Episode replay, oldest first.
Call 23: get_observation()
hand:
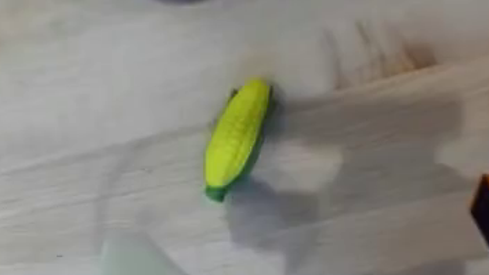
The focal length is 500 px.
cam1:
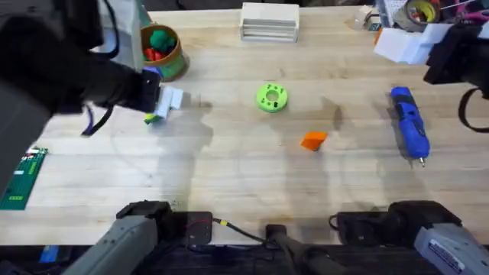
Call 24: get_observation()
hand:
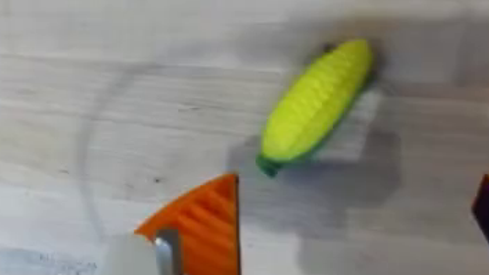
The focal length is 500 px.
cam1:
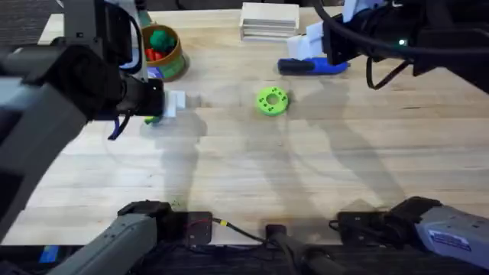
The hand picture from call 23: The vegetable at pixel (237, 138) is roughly 0.037 metres across.
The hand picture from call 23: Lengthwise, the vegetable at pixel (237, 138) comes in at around 0.092 metres.
